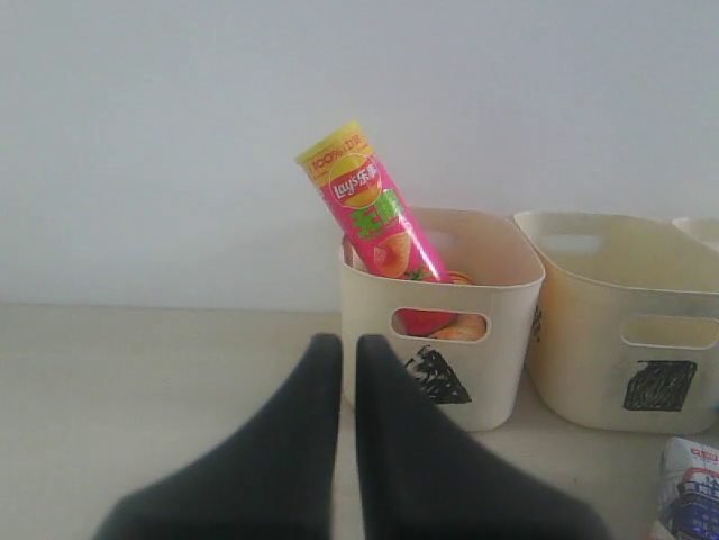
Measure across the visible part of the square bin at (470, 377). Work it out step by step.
True size ≈ 15.8 cm
Opposite edges: (342, 290), (528, 334)
Apparent size = √((528 − 342)² + (334 − 290)²) = 191 px
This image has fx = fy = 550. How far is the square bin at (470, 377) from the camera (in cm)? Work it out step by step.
Depth = focal length × true size / apparent size = 550 × 15.8 / 191 = 45.5 cm
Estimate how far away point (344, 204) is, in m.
0.505
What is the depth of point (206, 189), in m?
0.651
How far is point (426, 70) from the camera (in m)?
0.607
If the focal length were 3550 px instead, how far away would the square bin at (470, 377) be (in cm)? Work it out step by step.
Depth = focal length × true size / apparent size = 3550 × 15.8 / 191 = 293.7 cm
